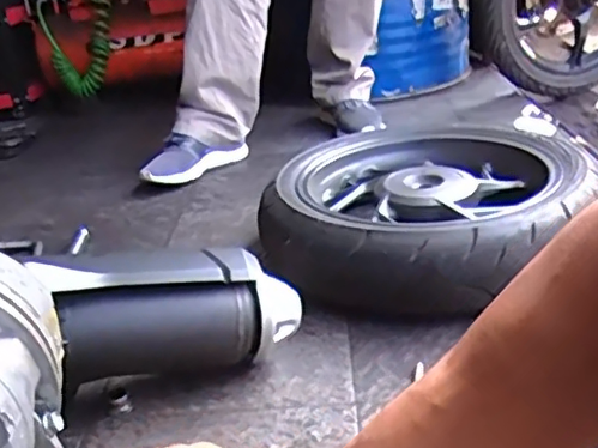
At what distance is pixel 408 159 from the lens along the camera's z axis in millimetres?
1161

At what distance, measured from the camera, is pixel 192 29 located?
137.9cm

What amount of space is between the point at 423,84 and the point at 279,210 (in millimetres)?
967

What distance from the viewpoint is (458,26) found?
1823 mm

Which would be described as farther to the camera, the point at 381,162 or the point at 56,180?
the point at 56,180

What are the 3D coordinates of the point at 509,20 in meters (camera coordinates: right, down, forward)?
(0.484, -0.467, 1.632)

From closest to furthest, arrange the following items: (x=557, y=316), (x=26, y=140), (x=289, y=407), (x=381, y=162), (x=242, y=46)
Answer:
1. (x=557, y=316)
2. (x=289, y=407)
3. (x=381, y=162)
4. (x=242, y=46)
5. (x=26, y=140)

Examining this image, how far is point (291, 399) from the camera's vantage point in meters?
0.770

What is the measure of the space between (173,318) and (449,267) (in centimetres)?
32.4

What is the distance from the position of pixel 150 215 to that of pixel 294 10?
0.754m

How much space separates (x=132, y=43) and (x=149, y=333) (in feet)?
4.434

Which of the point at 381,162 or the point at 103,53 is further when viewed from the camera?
the point at 103,53

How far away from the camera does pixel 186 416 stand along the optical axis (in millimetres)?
762

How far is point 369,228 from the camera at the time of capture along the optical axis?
2.849 feet

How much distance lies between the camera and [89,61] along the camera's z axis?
1.872 m

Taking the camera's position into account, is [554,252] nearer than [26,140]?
Yes

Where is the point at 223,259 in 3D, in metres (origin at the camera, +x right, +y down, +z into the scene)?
(-0.084, 0.040, 0.777)

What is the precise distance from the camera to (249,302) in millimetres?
764

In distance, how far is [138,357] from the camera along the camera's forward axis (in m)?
0.771

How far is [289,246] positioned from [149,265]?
220 millimetres

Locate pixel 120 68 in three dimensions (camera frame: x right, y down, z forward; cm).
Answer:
(-49.8, -43.3, 192.4)

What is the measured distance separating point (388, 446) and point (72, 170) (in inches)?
53.24

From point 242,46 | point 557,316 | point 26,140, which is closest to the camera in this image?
point 557,316
